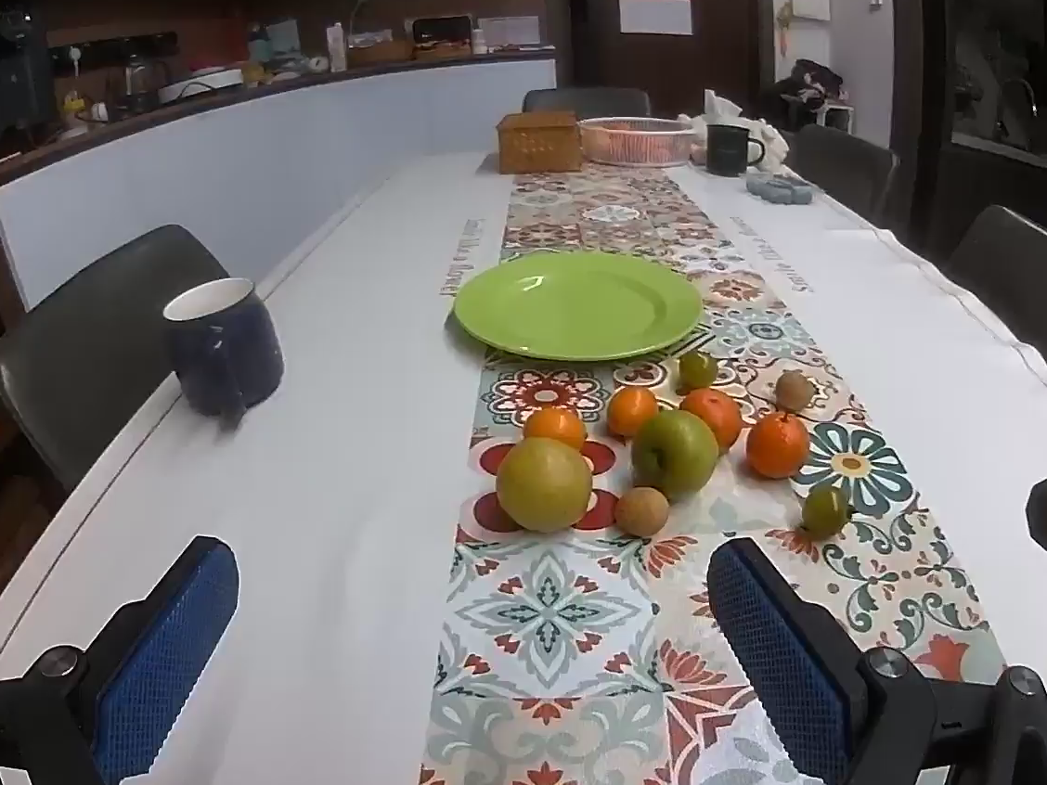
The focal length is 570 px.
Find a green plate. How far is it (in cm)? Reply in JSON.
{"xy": [549, 304], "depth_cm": 52.6}
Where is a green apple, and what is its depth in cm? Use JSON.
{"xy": [677, 451], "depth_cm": 28.6}
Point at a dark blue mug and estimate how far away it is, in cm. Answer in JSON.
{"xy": [218, 325], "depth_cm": 38.8}
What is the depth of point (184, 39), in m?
1.662
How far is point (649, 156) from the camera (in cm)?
104.8
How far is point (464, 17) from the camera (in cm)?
198.7
